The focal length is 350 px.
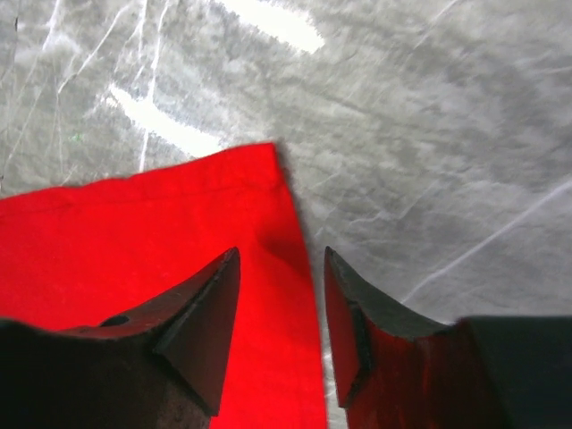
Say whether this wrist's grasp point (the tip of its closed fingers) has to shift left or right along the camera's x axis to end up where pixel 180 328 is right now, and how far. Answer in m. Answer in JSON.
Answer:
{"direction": "left", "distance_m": 0.018}

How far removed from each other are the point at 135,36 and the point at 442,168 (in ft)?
0.442

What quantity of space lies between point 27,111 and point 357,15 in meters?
0.160

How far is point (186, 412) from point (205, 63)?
12.3 cm

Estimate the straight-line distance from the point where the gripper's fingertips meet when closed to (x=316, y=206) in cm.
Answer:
2.7

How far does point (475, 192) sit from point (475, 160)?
0.042ft

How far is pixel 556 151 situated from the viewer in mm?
125

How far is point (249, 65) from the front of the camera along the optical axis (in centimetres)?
13.7

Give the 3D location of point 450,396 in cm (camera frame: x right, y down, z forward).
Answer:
(1.6, 1.9, 3.6)

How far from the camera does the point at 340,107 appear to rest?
136 mm

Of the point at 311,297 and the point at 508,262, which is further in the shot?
the point at 311,297

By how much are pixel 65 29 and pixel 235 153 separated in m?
0.089

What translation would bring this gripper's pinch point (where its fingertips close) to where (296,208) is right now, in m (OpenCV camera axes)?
(0.007, -0.020, 0.007)

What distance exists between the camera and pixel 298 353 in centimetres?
18.9

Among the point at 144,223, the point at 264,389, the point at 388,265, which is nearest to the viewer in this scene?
the point at 388,265

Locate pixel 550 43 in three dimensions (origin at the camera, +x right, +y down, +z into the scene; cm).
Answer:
(8.4, -5.5, 11.3)

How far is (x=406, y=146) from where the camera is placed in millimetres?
136

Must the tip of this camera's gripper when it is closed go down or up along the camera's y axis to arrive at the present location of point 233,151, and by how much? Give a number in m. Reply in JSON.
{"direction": "up", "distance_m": 0.045}

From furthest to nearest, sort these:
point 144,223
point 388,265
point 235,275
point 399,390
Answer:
point 144,223, point 388,265, point 235,275, point 399,390

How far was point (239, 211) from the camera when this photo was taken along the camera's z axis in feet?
0.535

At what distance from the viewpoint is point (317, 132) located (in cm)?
14.1

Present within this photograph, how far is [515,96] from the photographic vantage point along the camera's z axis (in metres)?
0.121

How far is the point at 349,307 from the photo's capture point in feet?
0.277

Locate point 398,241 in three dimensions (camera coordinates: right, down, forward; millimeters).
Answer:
(45, 13, 151)

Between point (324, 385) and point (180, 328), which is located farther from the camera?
point (324, 385)

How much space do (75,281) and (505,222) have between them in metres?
0.226

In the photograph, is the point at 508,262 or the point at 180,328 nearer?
the point at 180,328
